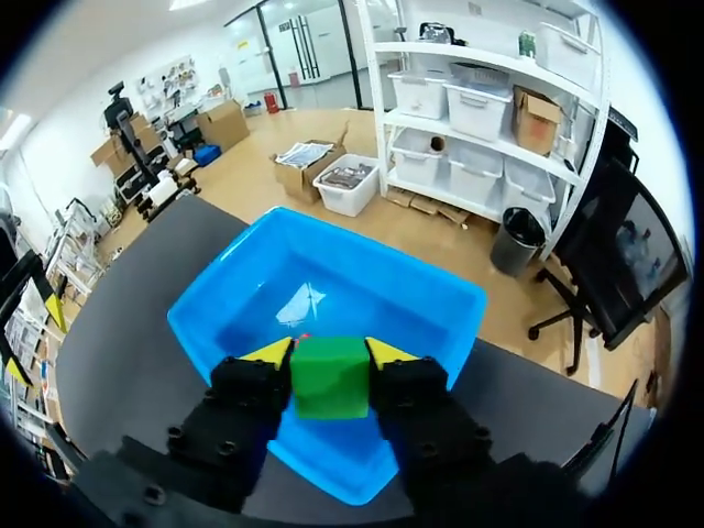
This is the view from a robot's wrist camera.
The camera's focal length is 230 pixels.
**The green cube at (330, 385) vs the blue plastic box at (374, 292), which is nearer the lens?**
the green cube

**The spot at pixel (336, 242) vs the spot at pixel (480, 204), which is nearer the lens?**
the spot at pixel (336, 242)

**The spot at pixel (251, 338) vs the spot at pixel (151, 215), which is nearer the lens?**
the spot at pixel (251, 338)

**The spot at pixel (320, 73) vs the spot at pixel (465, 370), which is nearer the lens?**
the spot at pixel (465, 370)

